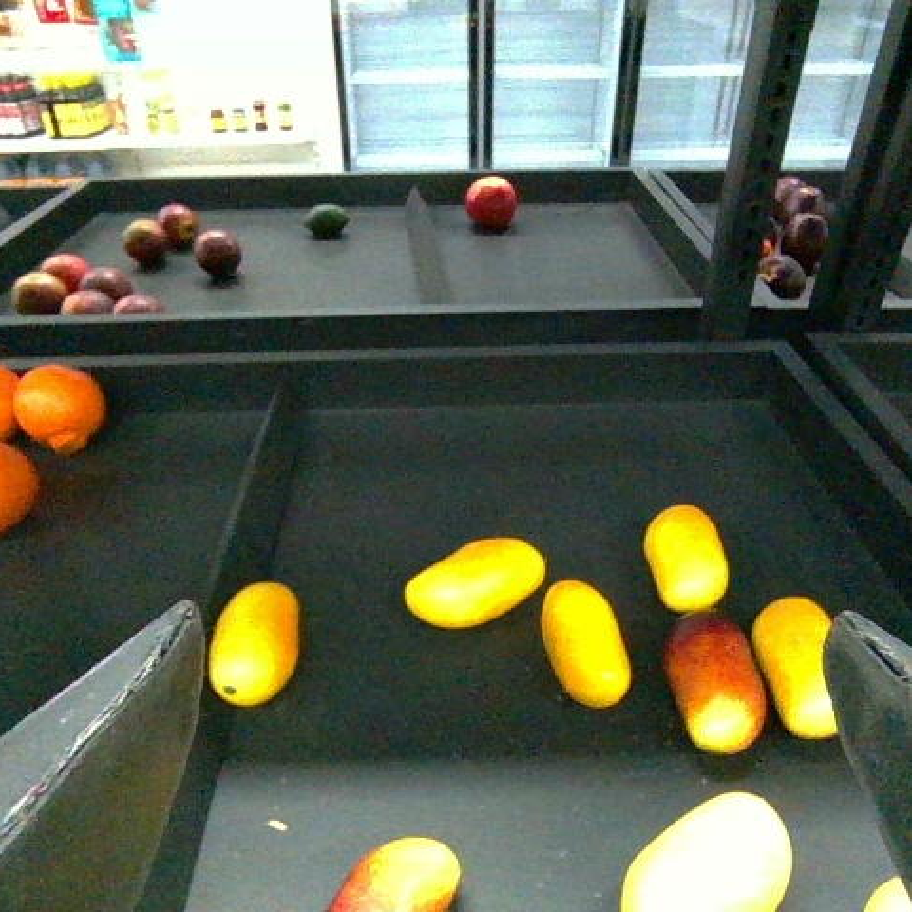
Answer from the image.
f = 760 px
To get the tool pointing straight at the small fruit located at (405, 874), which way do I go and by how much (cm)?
3.5 left / 35.8 down
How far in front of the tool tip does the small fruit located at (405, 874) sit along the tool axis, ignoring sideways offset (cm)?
18.5
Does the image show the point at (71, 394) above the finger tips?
yes
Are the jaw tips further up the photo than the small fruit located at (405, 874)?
yes
